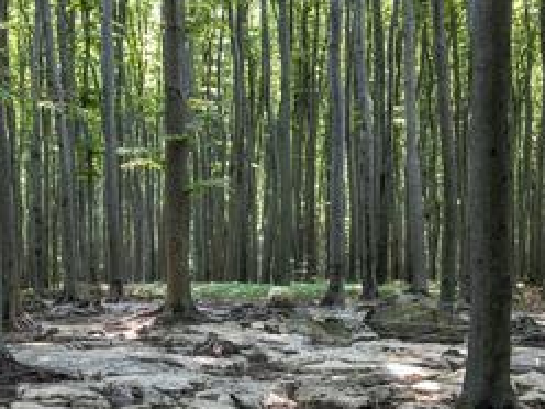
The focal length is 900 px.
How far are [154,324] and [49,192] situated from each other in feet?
53.3

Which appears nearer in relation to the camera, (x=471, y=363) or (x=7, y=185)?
(x=471, y=363)

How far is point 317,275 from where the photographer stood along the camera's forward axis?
23770mm

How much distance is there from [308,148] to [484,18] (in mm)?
12976

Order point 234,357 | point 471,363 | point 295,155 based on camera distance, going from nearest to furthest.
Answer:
point 471,363, point 234,357, point 295,155

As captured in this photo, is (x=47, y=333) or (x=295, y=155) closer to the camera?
(x=47, y=333)

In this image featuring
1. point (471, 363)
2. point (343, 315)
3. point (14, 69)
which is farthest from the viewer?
point (14, 69)

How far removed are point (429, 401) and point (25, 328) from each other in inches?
215

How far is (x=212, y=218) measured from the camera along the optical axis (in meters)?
23.4

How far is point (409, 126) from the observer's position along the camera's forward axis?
14.3 meters

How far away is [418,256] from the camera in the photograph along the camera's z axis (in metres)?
14.6

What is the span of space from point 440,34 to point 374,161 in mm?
3257

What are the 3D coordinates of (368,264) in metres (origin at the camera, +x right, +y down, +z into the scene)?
(1.54, 1.03, 15.59)

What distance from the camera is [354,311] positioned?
13.5 m

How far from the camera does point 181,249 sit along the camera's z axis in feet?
35.9

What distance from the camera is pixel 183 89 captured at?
10908mm

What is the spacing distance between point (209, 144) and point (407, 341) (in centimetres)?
1733

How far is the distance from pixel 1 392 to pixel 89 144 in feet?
30.8

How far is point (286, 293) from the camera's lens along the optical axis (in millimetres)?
14621

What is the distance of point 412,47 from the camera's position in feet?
47.4

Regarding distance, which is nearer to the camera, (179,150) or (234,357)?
(234,357)

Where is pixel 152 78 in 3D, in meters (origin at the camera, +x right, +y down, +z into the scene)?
(-4.26, -4.45, 32.31)

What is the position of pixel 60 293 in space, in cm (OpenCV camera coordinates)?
(-370, 154, 1548)
